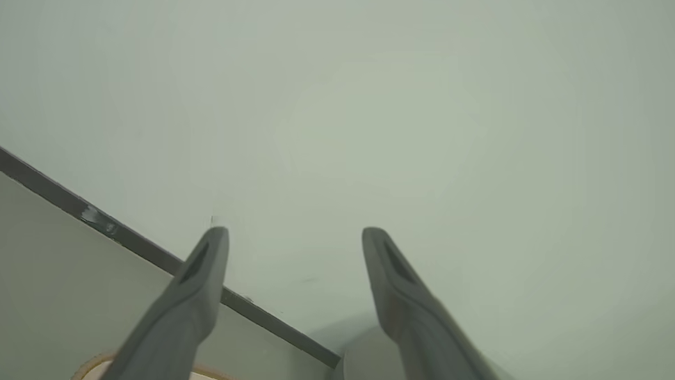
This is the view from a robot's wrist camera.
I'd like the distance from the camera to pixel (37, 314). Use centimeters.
44.3 cm
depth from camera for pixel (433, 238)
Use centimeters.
72.7 cm
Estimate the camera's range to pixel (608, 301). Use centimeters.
88.0 cm
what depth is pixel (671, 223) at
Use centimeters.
77.5 cm
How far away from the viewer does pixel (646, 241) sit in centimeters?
79.2 cm
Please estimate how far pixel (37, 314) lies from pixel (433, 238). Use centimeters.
69.5 cm
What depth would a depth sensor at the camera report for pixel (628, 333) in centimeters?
95.8 cm
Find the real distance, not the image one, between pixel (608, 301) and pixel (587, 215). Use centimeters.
30.2 cm
